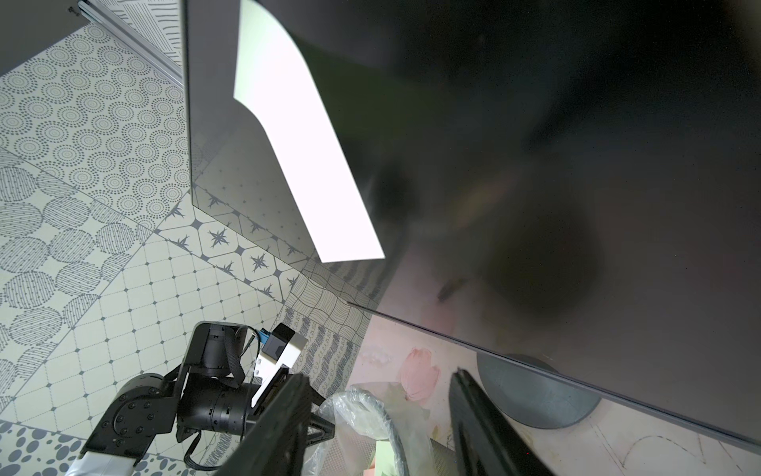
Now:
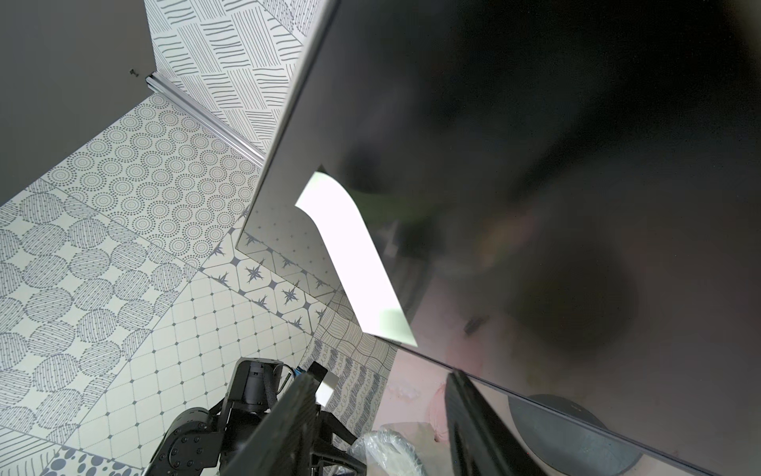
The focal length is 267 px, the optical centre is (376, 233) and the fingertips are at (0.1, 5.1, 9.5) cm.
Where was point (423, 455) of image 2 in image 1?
[392, 411]
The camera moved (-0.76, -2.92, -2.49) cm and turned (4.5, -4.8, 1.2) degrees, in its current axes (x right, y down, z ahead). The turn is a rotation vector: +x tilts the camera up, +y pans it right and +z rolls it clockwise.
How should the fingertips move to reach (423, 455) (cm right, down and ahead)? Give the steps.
Match in image 1: (392, 411)
Lens distortion: small, but non-square pixels can throw off triangulation
Depth ≈ 28.9 cm
Right of the camera ≈ 5.1 cm
Down from the camera ≈ 22.5 cm
Offset = (right, down, depth) - fingertips = (5.1, 22.5, 28.9) - (0.1, 5.1, 9.5) = (5.0, 17.4, 19.4) cm
If I closed now, would that point be between the fingertips? no
